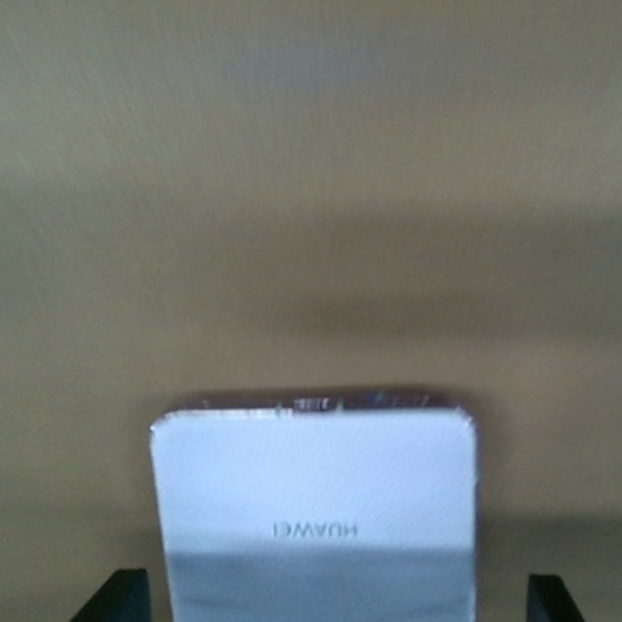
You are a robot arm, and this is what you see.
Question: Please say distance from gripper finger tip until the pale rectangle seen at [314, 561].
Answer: Roughly 0.019 m

